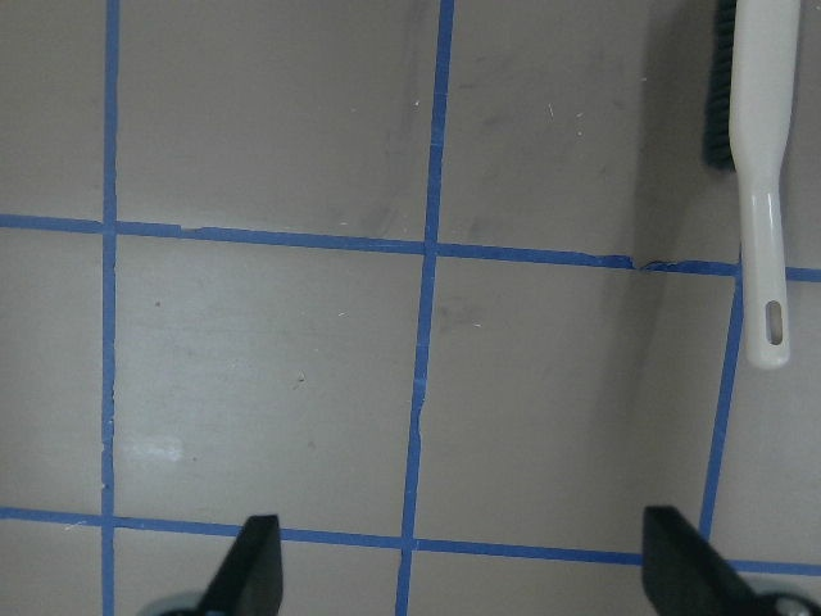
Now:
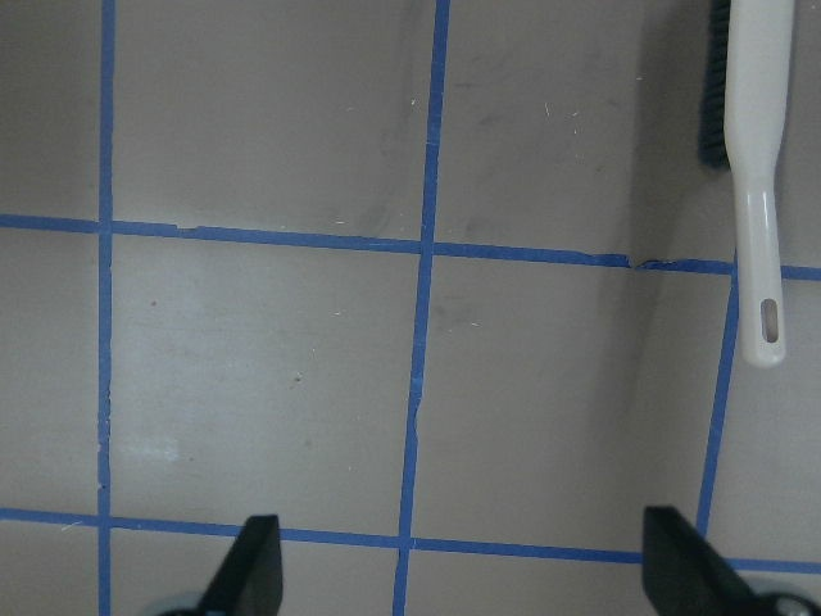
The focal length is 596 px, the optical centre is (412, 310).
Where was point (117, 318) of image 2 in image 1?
[121, 319]
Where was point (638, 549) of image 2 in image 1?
[638, 550]
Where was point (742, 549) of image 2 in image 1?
[744, 551]
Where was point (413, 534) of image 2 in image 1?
[416, 535]
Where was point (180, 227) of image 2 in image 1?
[183, 228]
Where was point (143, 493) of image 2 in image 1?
[146, 493]
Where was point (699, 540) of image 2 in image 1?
on the gripper
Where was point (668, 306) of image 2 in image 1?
[672, 307]
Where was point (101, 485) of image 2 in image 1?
[105, 485]
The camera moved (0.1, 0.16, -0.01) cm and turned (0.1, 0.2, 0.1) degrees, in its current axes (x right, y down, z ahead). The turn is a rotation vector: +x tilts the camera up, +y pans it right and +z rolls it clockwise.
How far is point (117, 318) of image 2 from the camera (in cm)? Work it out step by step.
Match in image 1: (121, 319)
Lens distortion: small
Corrected for the turn = (121, 319) rotated by (-0.1, -0.2, -0.1) degrees = (118, 321)
Disparity in y = 321 - 318 = 3 px, too small to triangulate
Estimated depth: about 46.2 cm
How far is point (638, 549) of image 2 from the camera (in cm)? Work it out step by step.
Match in image 1: (638, 550)
Lens distortion: small
Corrected for the turn = (638, 550) rotated by (-0.1, -0.2, -0.1) degrees = (636, 550)
Disparity in x = 636 - 638 = -2 px, too small to triangulate
Estimated depth: about 48.6 cm
